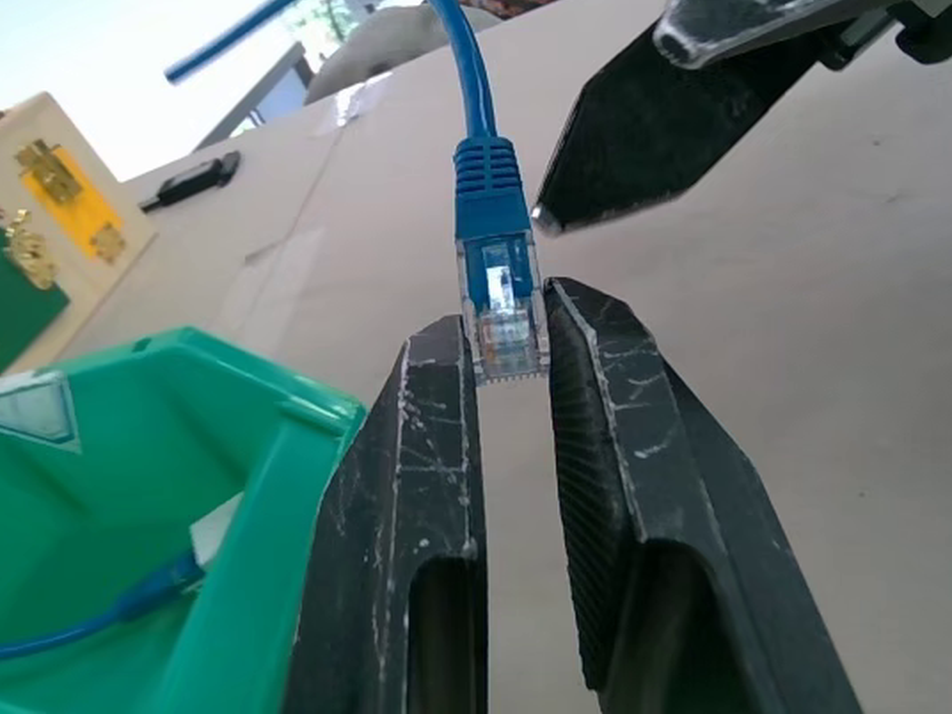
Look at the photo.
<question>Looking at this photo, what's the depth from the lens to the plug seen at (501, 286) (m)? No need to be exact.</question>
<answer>0.10</answer>
